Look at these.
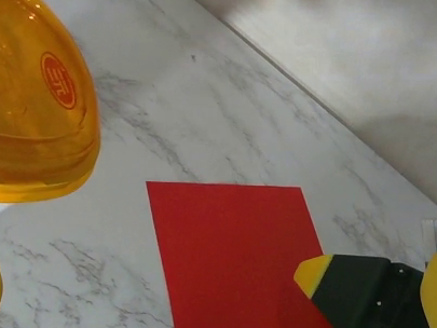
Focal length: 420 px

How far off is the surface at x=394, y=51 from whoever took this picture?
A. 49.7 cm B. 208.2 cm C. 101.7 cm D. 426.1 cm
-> A
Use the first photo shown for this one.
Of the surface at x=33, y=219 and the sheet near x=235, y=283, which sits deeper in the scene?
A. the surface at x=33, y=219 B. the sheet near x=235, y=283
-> B
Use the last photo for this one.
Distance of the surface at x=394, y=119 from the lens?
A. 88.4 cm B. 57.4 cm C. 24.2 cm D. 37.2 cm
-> B
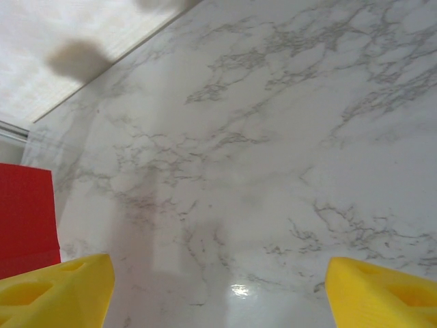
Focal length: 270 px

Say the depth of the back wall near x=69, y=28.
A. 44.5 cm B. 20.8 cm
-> A
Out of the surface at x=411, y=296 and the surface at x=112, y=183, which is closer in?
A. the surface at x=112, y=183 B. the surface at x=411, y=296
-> B
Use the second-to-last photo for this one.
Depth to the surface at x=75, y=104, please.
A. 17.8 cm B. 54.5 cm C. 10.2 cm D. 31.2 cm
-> A
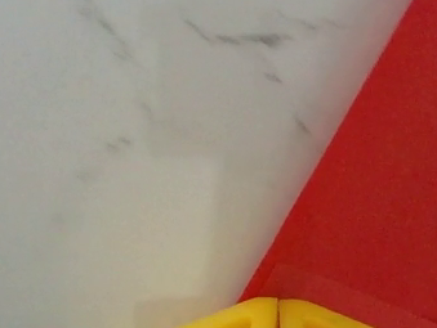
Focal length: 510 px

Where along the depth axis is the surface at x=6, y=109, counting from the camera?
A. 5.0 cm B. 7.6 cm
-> B
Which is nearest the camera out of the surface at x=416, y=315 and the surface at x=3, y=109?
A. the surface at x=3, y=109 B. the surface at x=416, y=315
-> A
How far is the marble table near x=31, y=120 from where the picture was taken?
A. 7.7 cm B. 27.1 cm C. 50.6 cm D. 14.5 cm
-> A
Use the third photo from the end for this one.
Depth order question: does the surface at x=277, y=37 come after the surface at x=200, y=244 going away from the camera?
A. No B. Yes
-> B
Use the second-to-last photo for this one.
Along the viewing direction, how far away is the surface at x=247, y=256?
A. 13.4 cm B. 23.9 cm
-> B
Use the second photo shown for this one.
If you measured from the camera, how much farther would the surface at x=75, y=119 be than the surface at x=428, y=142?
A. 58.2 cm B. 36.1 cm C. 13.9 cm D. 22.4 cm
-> B
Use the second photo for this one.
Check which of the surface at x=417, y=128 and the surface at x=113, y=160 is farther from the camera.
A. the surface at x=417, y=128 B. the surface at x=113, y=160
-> B
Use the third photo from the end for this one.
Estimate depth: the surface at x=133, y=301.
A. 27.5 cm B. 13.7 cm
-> A
